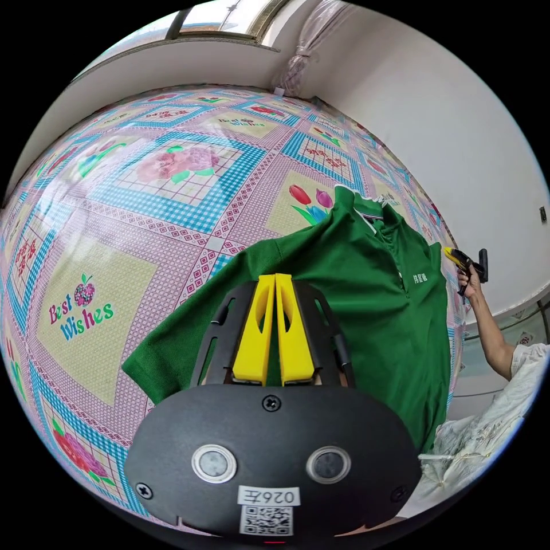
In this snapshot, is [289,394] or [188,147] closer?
[289,394]

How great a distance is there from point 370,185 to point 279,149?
336 millimetres

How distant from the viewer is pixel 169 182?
193 mm

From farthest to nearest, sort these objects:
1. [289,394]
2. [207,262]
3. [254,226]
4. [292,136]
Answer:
[292,136] > [254,226] > [207,262] > [289,394]

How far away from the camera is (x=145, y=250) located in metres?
0.154

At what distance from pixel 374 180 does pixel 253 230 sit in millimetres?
578

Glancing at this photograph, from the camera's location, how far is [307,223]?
0.828ft

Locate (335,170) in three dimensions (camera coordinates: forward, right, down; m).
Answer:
(0.376, 0.163, -0.309)

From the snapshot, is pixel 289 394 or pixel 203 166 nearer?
pixel 289 394

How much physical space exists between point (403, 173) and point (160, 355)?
1527 millimetres

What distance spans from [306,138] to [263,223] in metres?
0.450

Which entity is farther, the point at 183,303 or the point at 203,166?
the point at 203,166

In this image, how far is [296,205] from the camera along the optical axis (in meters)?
0.260

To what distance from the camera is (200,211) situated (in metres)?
0.196

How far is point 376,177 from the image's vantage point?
1.649 ft

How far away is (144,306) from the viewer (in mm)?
137

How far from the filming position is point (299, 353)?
0.231 ft

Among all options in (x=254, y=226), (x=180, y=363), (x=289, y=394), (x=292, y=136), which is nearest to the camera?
(x=289, y=394)

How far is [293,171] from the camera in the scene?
298 mm

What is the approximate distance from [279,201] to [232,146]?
18.9 centimetres

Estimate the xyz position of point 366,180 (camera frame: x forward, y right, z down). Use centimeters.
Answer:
(44.0, 30.6, -34.0)

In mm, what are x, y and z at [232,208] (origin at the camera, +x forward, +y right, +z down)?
(214, -66, -103)

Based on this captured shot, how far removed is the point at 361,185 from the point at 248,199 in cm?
38.7
